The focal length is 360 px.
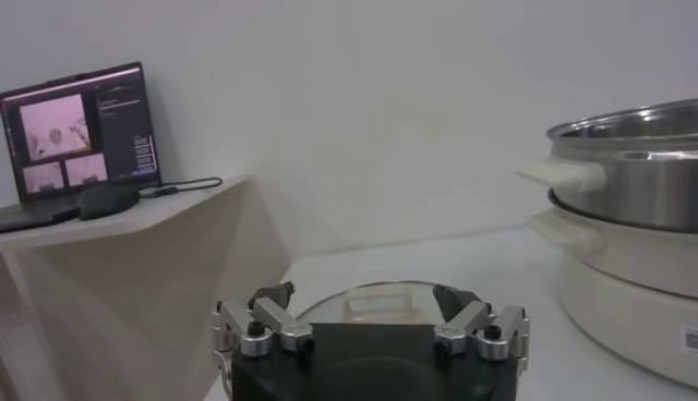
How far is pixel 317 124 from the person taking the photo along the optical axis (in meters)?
0.736

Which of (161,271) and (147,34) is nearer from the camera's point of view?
(147,34)

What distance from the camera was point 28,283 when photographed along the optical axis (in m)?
0.948

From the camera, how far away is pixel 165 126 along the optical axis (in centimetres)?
78.5

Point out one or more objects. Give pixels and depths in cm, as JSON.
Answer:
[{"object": "steamer", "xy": [633, 163], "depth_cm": 27.8}]

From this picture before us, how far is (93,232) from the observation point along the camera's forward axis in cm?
44.5

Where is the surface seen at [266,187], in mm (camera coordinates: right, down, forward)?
(-184, -31, 784)

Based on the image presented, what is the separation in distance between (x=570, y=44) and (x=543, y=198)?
0.285m

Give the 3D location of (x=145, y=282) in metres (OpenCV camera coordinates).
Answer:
(-0.514, 0.202, 0.892)

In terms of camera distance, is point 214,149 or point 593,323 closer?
point 593,323

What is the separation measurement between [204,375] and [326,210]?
0.576m

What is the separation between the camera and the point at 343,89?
0.714 m

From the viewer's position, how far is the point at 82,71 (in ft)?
2.571

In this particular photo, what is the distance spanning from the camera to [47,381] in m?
0.957

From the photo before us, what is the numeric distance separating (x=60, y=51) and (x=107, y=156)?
25.8 cm

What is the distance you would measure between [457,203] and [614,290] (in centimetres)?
41.3

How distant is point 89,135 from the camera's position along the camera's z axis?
765 millimetres

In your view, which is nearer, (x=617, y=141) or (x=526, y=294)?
(x=617, y=141)
